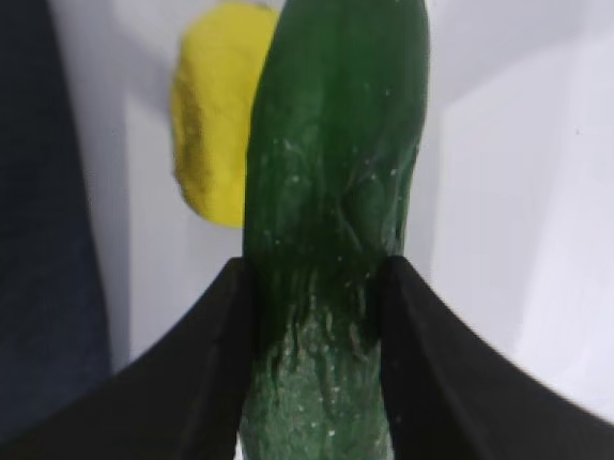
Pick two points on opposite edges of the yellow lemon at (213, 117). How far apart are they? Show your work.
True size ≈ 6.2 cm
Edge pixels: (198, 211), (234, 1)
Apparent size = √((234 - 198)² + (211 - 1)²) = 213 px
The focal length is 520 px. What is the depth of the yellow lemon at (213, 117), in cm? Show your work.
Distance from the camera = focal length · true size / apparent size = 520 · 6.2 / 213 = 15.1 cm
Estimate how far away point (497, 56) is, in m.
0.160
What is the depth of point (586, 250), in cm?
16.8
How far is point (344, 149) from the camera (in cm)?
9.8
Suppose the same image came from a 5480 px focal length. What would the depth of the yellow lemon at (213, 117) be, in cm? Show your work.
Distance from the camera = focal length · true size / apparent size = 5480 · 6.2 / 213 = 159.5 cm
